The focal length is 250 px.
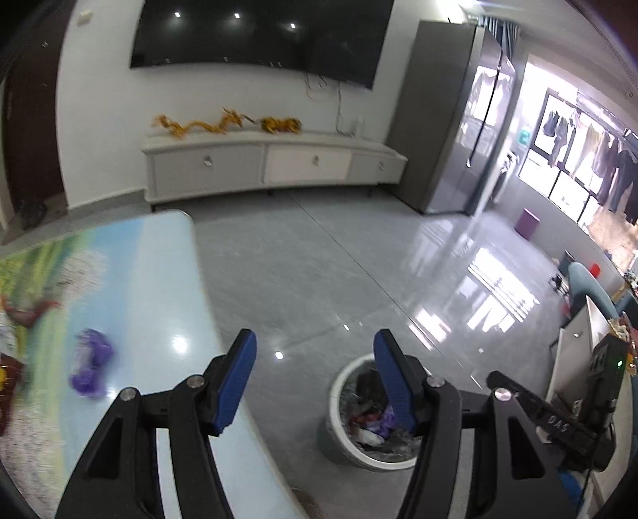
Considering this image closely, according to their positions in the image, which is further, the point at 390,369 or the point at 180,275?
the point at 180,275

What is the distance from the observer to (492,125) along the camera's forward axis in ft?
4.867

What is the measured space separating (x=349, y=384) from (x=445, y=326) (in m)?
0.742

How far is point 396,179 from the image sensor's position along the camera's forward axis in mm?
1820

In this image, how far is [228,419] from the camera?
0.069 m

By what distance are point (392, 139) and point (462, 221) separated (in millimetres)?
1034

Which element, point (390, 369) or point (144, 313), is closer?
point (390, 369)

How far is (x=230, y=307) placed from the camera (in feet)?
2.626

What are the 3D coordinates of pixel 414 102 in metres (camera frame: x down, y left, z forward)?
(-1.337, -0.794, 1.518)

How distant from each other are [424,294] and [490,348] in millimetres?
439

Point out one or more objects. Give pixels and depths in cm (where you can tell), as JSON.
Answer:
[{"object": "bin", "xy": [370, 418], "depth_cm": 46.6}, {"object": "reddish scrap", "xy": [8, 379]}, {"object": "table", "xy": [167, 279], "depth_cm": 25.6}, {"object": "purple wrapper", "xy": [91, 362]}]

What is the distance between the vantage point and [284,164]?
127.3 centimetres

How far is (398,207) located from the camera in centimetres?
183.1

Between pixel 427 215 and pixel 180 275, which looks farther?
pixel 427 215

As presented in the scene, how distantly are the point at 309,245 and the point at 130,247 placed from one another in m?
0.923

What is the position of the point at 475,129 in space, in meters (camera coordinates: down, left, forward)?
(-1.121, -1.283, 1.416)

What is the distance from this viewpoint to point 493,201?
2.722 m

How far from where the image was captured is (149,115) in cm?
88.1
